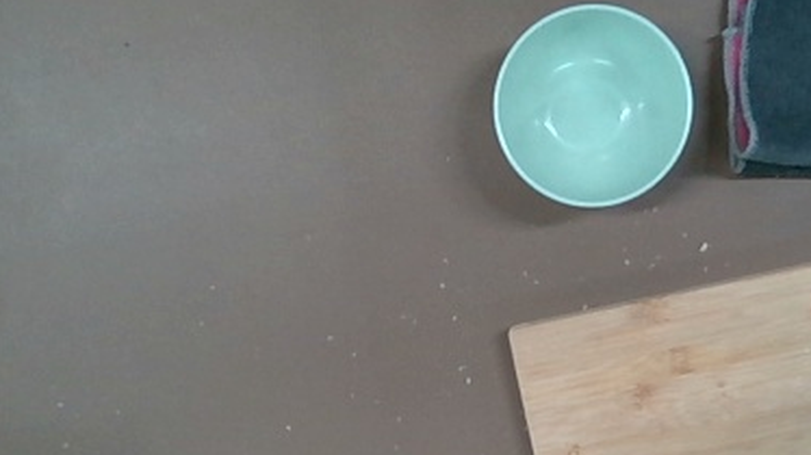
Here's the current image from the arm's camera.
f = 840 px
Input: Which horizontal direction does the mint green bowl near (595,102) take toward the rectangular wooden cutting board near (757,432) in this image, right or left?
Output: right
Input: Is the mint green bowl near (595,102) more than 20 cm wide from edge to edge?
Output: no
Input: To reach the rectangular wooden cutting board near (757,432) in this image, which way should the mint green bowl near (595,102) go vertically?
Output: down
